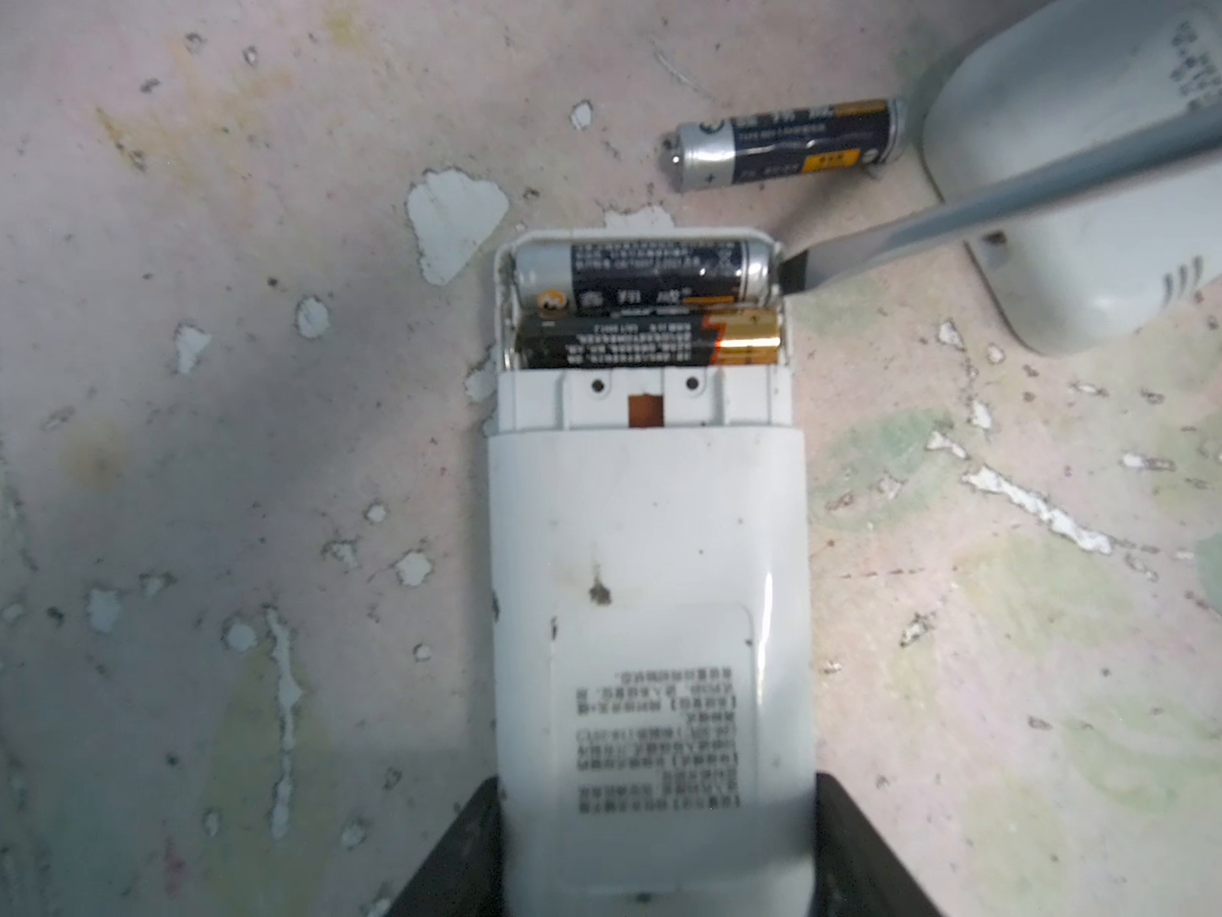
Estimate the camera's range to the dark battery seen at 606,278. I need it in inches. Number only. 3.4
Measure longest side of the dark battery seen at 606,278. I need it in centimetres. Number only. 4.4
